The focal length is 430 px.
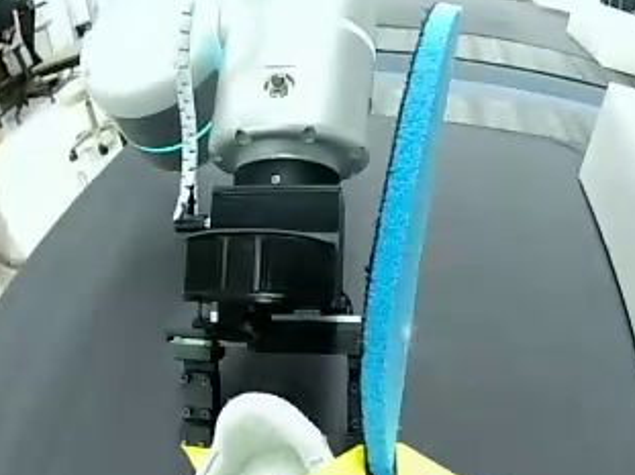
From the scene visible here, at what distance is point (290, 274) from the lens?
0.565 ft

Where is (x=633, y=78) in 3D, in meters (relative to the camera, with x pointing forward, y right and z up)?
(0.873, 0.824, 0.470)

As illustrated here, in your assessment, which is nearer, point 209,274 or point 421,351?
point 209,274

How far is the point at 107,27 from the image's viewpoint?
243 millimetres

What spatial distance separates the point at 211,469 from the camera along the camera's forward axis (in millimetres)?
184

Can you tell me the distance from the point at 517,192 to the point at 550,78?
0.545 metres

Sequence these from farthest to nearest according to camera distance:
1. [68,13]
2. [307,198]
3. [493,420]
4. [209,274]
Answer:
[68,13] > [493,420] > [307,198] > [209,274]

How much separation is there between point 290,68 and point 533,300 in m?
0.285

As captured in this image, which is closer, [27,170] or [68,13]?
[27,170]

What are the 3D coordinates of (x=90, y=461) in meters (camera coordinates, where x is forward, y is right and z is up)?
(0.266, -0.184, -0.163)

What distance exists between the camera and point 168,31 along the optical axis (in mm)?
245

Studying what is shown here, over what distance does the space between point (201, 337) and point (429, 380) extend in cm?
17.2

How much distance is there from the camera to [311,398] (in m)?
0.299

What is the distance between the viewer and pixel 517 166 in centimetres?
51.3

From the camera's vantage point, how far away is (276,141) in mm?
220

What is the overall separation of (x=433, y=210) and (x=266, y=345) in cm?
28.3

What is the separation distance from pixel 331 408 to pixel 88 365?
222mm

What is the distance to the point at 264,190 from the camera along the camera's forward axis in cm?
21.8

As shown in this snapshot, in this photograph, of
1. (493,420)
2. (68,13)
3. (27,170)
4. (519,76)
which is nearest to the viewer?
(493,420)

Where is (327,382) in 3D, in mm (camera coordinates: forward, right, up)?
(307, 6, -108)

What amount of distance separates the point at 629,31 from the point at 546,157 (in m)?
0.749

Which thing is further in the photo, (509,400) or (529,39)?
(529,39)

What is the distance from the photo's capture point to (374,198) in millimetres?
473
